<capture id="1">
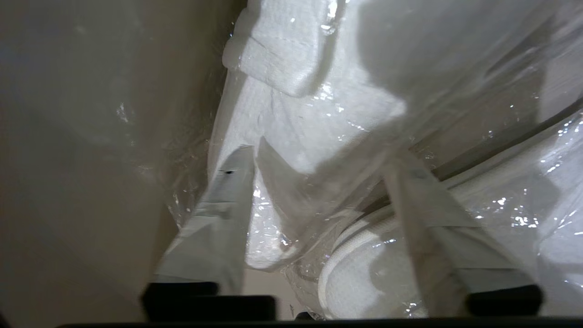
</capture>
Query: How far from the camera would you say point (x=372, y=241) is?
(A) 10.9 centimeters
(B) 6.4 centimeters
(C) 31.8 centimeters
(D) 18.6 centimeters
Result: (D) 18.6 centimeters
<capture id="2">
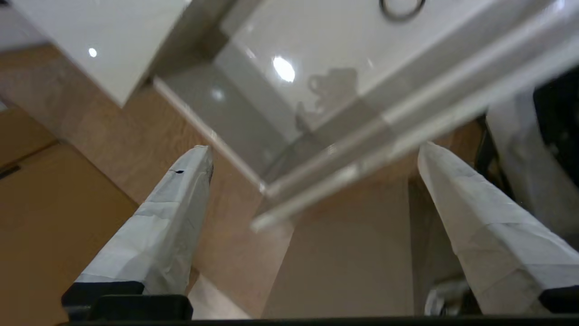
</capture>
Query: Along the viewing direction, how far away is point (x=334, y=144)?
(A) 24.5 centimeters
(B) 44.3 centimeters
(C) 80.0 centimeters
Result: (B) 44.3 centimeters
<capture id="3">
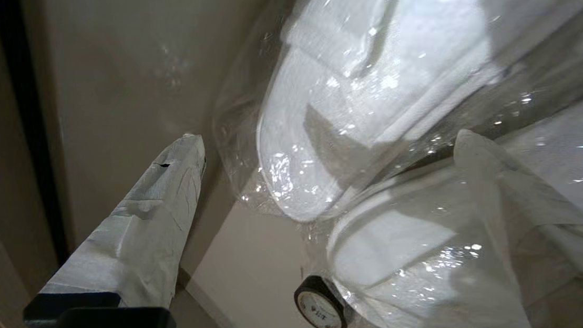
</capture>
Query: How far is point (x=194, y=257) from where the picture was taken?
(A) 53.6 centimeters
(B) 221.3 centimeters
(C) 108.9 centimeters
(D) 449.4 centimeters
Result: (A) 53.6 centimeters
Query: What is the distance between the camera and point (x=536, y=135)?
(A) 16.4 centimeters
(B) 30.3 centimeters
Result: (A) 16.4 centimeters
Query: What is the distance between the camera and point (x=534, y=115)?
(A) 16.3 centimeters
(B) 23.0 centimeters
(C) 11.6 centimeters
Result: (A) 16.3 centimeters
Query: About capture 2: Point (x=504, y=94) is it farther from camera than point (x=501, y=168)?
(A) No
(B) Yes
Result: (A) No
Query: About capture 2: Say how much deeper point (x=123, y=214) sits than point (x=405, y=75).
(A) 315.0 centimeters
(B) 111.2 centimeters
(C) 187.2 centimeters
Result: (B) 111.2 centimeters
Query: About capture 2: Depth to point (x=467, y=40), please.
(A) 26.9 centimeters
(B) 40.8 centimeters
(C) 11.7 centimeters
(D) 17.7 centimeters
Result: (B) 40.8 centimeters
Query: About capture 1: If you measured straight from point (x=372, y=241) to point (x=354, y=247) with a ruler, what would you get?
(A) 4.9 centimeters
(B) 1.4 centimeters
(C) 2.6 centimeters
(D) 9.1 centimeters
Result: (B) 1.4 centimeters
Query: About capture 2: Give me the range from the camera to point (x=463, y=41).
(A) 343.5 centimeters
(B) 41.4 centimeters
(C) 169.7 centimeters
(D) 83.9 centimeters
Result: (B) 41.4 centimeters
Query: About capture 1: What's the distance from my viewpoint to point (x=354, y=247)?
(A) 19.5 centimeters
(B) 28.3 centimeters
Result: (A) 19.5 centimeters
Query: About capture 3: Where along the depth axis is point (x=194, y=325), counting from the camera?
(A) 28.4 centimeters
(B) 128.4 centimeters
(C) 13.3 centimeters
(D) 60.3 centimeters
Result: (D) 60.3 centimeters
